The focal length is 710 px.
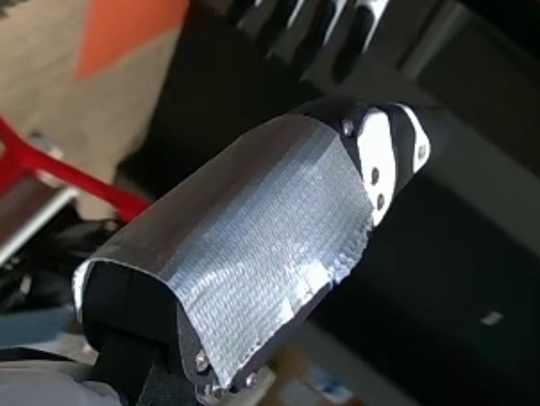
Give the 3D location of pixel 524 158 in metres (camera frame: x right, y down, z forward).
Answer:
(0.795, -0.138, 2.180)

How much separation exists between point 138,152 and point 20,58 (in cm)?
134.7

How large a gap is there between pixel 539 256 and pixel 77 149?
5.887ft

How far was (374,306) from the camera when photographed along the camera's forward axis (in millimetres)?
3011

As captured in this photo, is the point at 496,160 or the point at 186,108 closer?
the point at 496,160

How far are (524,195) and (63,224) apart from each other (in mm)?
1442

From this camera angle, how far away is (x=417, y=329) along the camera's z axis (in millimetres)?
2929

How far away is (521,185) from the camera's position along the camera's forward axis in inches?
85.29

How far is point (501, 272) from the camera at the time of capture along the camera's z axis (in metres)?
2.540

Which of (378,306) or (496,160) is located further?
(378,306)

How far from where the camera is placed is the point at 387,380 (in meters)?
2.969

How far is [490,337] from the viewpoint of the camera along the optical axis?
2.706m

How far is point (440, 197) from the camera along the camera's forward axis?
254.4 cm

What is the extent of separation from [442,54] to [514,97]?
0.268 metres

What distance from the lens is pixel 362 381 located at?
3.054 m

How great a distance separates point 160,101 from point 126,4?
0.800 metres

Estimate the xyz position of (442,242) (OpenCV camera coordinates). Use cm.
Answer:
(65.3, 15.1, 263.2)

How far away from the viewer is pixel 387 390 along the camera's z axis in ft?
9.819

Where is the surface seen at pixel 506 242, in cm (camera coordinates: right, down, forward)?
(84.3, 14.1, 246.3)

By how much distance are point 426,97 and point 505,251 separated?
2.157 ft
